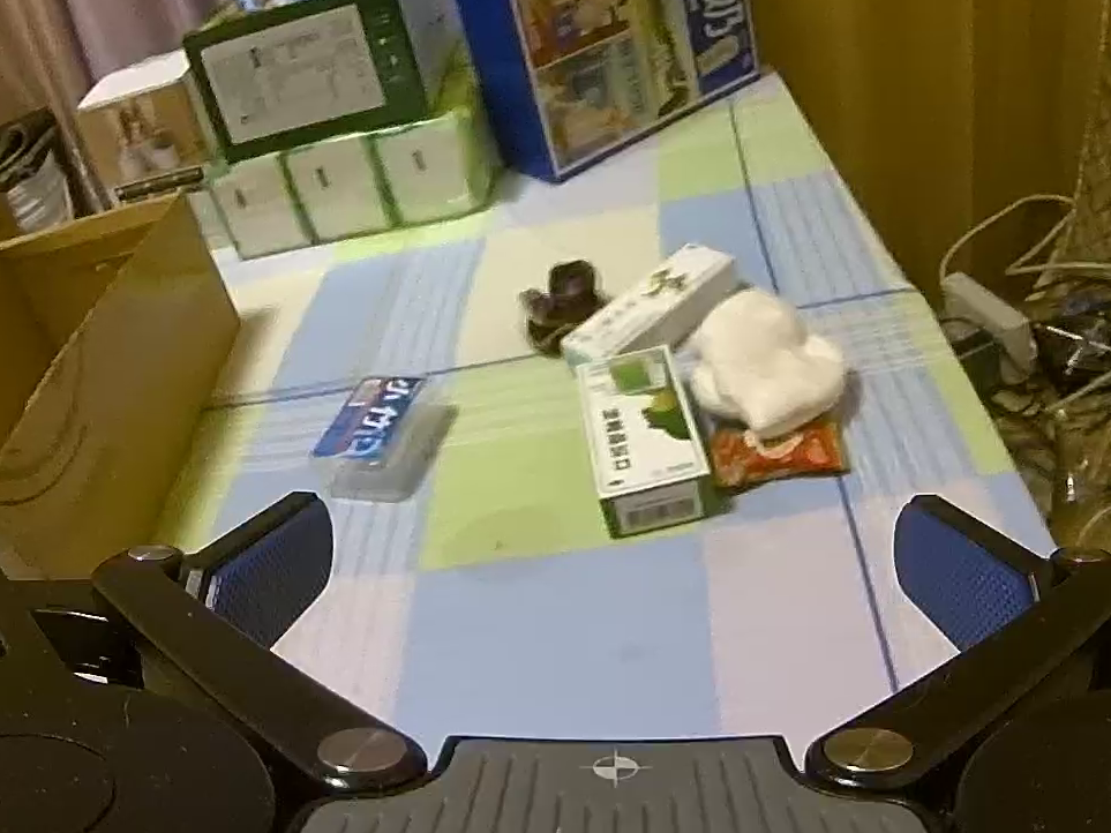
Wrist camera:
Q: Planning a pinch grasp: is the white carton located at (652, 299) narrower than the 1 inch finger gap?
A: No.
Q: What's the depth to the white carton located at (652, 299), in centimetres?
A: 55.6 centimetres.
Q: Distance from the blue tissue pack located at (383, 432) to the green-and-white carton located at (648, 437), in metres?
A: 0.159 metres.
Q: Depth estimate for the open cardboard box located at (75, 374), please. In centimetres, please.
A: 43.8 centimetres.
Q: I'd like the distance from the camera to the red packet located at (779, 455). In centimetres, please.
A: 43.6 centimetres.
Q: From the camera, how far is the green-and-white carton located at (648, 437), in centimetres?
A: 44.4 centimetres.
